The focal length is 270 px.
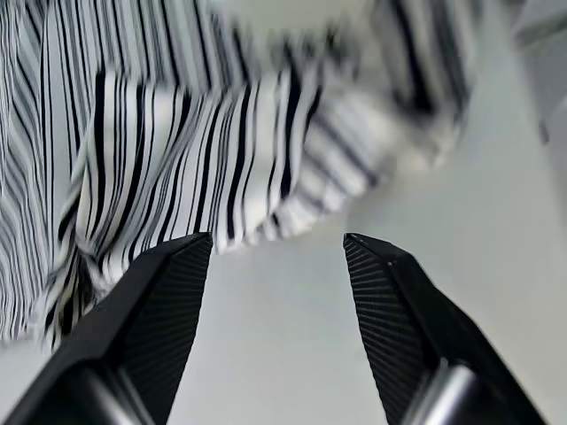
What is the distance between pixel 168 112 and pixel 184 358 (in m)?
0.125

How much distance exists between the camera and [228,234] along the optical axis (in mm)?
138

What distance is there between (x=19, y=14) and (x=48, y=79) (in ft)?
0.309

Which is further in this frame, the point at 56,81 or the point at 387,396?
the point at 56,81

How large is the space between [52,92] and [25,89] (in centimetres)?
4.5

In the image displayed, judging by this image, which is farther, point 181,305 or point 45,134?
point 45,134

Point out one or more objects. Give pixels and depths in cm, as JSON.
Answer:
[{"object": "shirt", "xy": [177, 134], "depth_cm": 14.4}]

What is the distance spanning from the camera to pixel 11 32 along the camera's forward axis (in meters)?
0.214

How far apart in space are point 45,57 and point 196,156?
0.156 m

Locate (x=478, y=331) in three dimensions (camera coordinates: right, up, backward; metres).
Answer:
(0.040, -0.021, -0.055)

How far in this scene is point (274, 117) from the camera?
0.408 ft

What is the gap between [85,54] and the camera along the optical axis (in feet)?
0.543

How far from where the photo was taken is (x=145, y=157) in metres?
0.150

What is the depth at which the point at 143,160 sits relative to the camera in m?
0.150

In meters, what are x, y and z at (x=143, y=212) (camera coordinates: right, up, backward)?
(-0.081, 0.008, -0.153)

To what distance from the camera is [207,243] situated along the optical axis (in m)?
0.096

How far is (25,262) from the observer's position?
0.199m

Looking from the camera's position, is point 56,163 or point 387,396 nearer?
point 387,396
